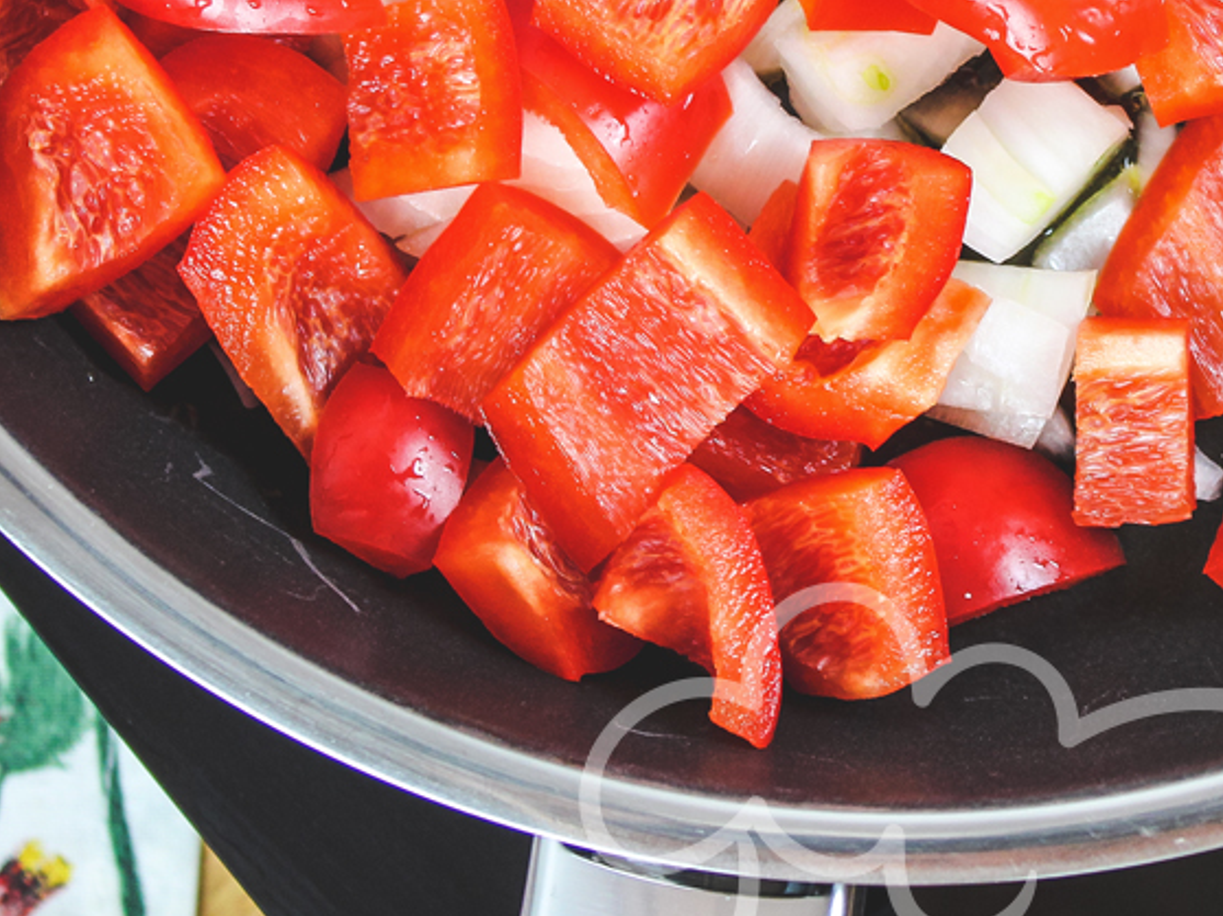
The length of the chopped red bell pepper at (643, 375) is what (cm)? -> It measures roughly 3.6 cm.
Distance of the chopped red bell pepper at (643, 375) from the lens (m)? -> Approximately 0.249 m.
